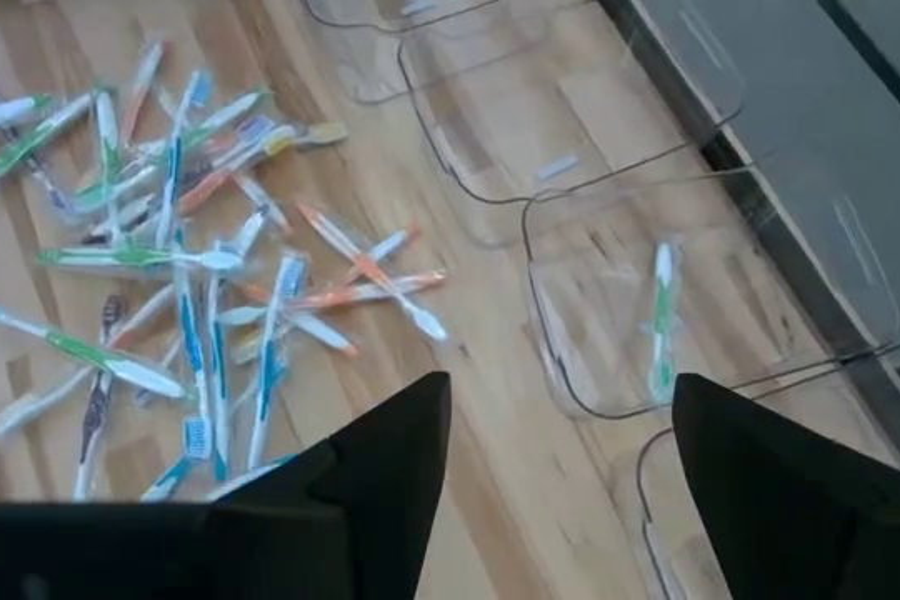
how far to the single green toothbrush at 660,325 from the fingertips about 0.389 m
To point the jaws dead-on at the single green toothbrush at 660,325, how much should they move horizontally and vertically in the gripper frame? right 0.120 m and down 0.131 m
